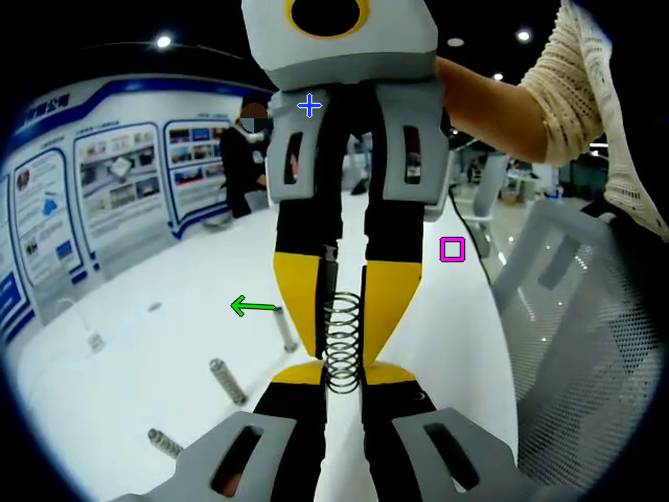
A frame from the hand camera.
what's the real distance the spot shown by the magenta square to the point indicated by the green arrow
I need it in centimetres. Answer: Around 44.5 centimeters.
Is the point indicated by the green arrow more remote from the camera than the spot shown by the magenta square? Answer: No.
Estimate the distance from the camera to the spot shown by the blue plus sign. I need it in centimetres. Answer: Around 8.5 centimeters.
